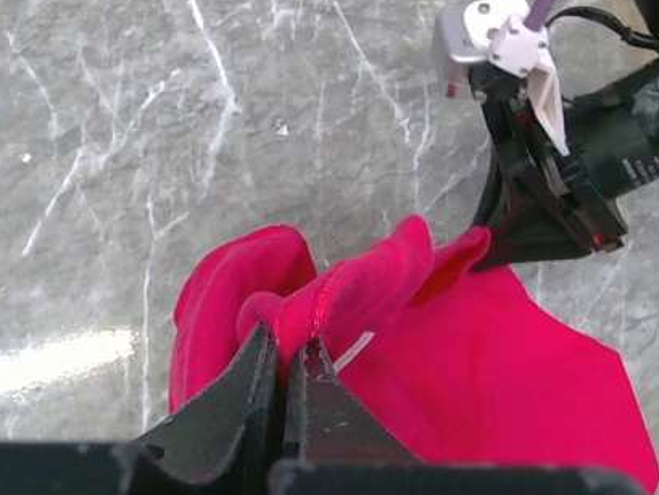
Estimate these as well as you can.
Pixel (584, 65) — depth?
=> Maybe 55.0 cm.
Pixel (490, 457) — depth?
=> Maybe 42.8 cm.
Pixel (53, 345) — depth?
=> Maybe 39.3 cm.
